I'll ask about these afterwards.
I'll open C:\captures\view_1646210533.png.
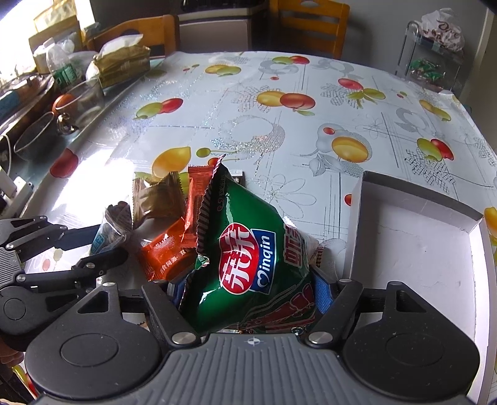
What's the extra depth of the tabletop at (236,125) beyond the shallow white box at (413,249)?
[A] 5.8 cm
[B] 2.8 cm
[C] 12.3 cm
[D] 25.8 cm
C
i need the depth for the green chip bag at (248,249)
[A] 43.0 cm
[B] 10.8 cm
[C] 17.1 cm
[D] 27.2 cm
B
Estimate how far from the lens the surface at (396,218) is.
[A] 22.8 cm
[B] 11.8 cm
A
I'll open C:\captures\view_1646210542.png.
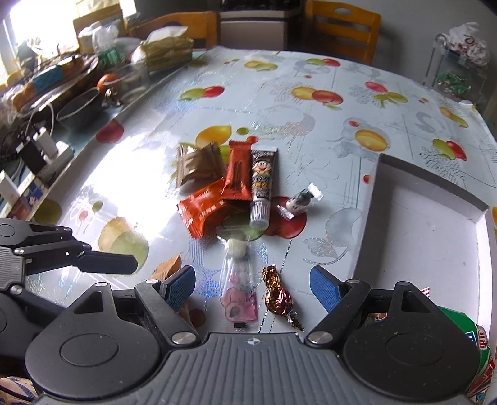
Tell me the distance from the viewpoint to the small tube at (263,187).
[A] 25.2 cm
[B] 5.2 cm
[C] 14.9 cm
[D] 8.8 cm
A
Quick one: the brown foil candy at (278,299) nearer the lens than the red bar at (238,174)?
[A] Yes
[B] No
A
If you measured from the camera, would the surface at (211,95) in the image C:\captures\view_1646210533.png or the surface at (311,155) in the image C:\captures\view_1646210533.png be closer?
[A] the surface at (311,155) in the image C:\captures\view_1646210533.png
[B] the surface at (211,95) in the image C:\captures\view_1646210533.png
A
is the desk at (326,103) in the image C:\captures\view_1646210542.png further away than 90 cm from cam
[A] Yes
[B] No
B
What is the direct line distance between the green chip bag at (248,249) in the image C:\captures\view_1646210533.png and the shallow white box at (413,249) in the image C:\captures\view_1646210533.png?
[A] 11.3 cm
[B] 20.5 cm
B
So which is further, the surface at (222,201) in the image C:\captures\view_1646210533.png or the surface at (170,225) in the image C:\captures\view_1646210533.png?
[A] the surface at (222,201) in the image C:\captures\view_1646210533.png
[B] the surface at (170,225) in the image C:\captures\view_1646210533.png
B
